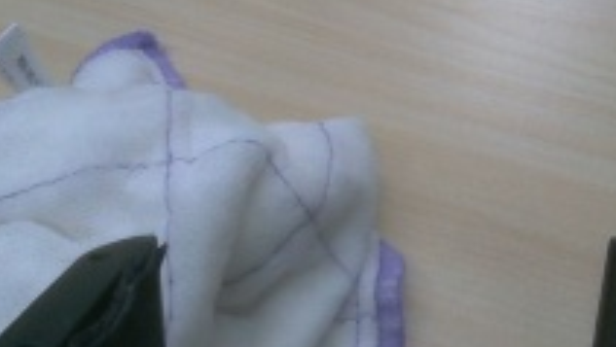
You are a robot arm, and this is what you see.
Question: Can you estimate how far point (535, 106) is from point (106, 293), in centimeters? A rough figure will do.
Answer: 16 centimeters.

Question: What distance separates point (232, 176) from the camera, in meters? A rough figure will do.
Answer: 0.13 meters.

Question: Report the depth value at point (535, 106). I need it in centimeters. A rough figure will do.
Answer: 20 centimeters.

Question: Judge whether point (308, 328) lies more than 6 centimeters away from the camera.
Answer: Yes.

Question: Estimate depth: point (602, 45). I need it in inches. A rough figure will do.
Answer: 8 inches.

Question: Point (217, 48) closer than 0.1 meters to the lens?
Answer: No.

